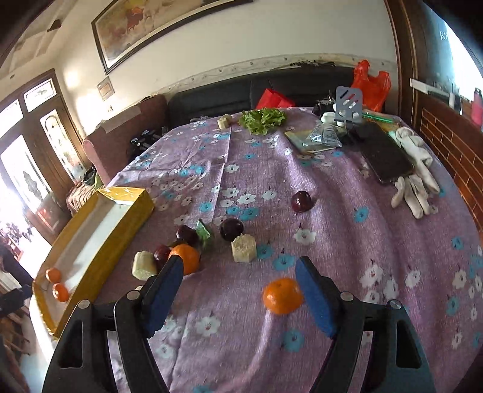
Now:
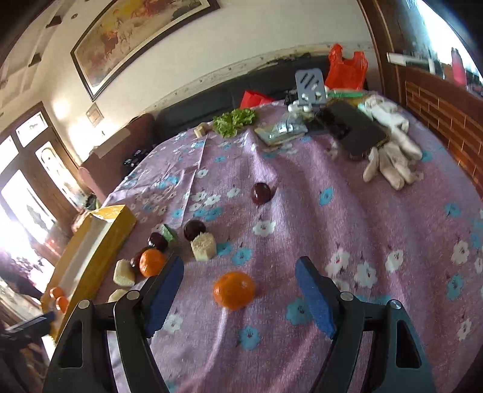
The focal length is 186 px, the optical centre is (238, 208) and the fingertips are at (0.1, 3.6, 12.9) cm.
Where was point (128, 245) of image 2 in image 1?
[146, 233]
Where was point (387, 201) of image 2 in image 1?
[409, 227]
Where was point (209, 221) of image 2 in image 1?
[245, 221]
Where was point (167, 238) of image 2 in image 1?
[201, 234]
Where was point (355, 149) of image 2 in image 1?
[384, 174]
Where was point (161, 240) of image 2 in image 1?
[191, 235]
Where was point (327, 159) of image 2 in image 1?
[361, 179]
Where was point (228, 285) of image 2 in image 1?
[285, 291]
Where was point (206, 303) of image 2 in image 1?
[247, 306]
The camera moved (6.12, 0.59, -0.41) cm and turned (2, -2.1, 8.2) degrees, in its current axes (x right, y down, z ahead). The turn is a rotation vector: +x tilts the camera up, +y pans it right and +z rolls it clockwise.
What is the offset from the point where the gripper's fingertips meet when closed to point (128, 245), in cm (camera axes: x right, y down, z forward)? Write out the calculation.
Match in image 1: (146, 233)
Lens distortion: too large to triangulate
Depth ≈ 28.9 cm
Right of the camera ≈ -20.0 cm
Down from the camera ≈ 6.6 cm
Offset = (right, down, depth) - fingertips = (-20.0, 6.6, 28.9) - (0.1, 3.6, 12.9) = (-20.1, 3.0, 16.0) cm
Between the fingers? no
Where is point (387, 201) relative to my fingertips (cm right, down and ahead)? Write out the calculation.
Match in image 1: (409, 227)
Lens distortion: too large to triangulate
Depth ≈ 15.5 cm
Right of the camera ≈ 16.3 cm
Down from the camera ≈ -0.8 cm
Offset = (right, down, depth) - fingertips = (16.3, -0.8, 15.5) - (0.1, 3.6, 12.9) = (16.2, -4.4, 2.6) cm
Between the fingers? no
